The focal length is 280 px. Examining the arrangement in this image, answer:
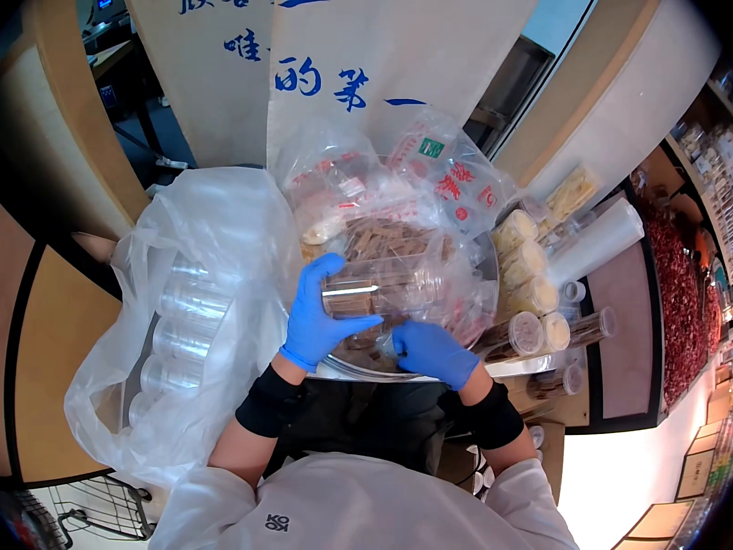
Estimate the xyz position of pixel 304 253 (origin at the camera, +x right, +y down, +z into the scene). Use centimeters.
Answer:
(-12.2, -4.2, 54.7)

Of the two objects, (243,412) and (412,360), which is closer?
(243,412)

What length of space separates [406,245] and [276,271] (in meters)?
0.27

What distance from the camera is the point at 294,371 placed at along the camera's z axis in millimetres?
345

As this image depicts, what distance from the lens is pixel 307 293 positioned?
337 mm

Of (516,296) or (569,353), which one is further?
(569,353)

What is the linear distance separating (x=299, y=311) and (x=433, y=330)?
19.9cm

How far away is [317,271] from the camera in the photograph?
336 millimetres

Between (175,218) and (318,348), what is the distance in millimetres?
263

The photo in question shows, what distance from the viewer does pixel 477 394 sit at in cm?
33.8

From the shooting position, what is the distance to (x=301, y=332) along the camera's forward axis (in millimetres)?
345

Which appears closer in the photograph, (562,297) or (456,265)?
(456,265)

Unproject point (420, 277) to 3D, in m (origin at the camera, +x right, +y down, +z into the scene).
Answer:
(0.090, 0.004, 0.459)

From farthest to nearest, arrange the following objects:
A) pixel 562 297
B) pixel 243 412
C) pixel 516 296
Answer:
1. pixel 562 297
2. pixel 516 296
3. pixel 243 412

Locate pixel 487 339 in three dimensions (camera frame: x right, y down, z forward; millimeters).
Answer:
(229, 120, 486)

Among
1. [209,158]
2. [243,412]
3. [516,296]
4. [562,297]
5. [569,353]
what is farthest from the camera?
[209,158]

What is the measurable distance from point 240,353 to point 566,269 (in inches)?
30.33

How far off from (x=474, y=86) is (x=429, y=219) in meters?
0.34

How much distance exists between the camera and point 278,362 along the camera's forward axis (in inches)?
13.78

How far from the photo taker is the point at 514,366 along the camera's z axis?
0.54 meters

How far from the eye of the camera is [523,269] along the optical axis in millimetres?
488

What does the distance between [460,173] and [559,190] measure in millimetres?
260

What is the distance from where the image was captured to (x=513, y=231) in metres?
0.52
